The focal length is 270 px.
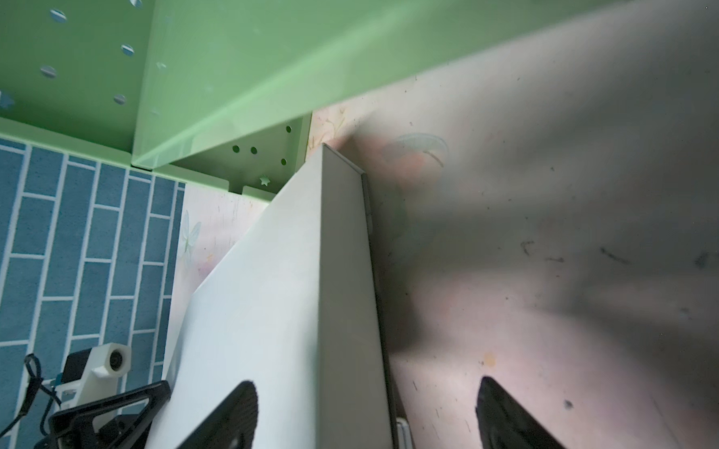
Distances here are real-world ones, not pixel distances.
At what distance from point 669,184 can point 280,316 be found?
16.9 centimetres

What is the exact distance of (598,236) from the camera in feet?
0.366

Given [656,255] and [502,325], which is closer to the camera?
[656,255]

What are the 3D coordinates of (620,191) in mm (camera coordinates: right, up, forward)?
(105, 12, 110)

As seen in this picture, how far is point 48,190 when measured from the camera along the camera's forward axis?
46.8 cm

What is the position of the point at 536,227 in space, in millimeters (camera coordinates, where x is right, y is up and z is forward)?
(83, -1, 127)

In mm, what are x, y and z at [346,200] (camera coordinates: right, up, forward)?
(-8, 13, 170)

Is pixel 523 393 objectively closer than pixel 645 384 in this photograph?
No

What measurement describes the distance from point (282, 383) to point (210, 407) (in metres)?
0.083

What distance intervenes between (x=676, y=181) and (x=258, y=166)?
9.88 inches

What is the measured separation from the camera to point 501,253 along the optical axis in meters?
0.136

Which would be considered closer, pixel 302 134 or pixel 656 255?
pixel 656 255

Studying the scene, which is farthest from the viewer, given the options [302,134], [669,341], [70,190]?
[70,190]

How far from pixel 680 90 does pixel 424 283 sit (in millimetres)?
128

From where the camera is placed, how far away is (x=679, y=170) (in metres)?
0.100

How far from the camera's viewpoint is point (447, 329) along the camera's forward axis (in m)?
0.147

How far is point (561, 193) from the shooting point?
0.123m

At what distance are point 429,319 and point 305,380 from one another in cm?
8.0

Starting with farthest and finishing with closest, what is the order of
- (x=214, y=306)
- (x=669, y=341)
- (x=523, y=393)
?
(x=214, y=306), (x=523, y=393), (x=669, y=341)

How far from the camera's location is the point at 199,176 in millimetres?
206

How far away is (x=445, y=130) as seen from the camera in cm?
16.8

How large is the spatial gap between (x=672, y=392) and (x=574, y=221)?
0.064m

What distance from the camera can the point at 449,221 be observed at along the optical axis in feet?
0.517
